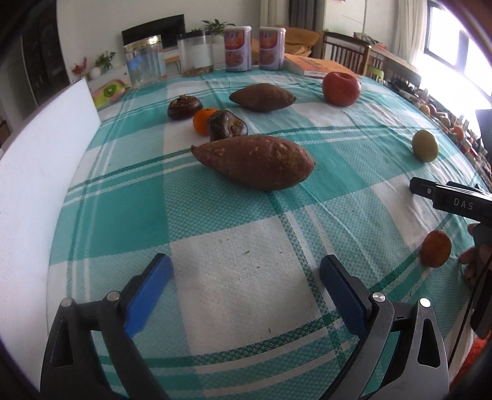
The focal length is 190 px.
> Tapping the red apple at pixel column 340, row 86 on its left side as the camera sees it: will that move the red apple away from the dark brown fruit at pixel column 223, row 124?
yes
> Which way should the wrist camera pan, left or right, to bring the red apple to the middle of the image?
right
> Would an on-camera flash light the red apple less strongly than the sweet potato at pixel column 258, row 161?
yes
